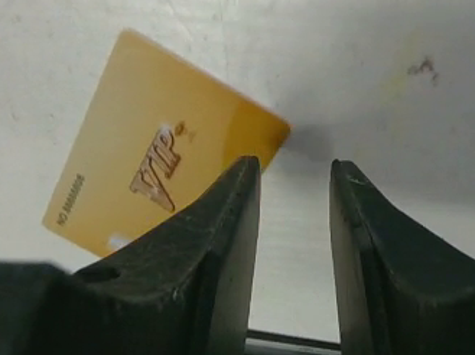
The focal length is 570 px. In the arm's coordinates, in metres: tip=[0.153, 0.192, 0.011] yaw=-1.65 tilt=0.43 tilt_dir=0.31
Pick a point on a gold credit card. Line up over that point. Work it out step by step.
Gold credit card: pixel (165, 129)
Going straight down, the gripper lands at: (301, 145)
Offset right in the picture ≈ -0.040 m
Offset up in the picture ≈ 0.001 m
Picture right, in the arm's axes = (cos(yaw), sin(yaw)) = (cos(-1.65), sin(-1.65)) = (-0.079, -0.997)
Picture up, in the arm's axes = (-sin(yaw), cos(yaw)) = (0.997, -0.079)
Move = offset right · picture right + offset up · picture up = -0.040 · (-0.079, -0.997) + 0.001 · (0.997, -0.079) = (0.004, 0.040) m
New position = tip + move = (0.153, 0.192) + (0.004, 0.040) = (0.157, 0.232) m
Length of the move = √(0.004² + 0.040²) = 0.040 m
Lined up before the move (within 0.02 m)? 0.040 ≥ 0.02, so no
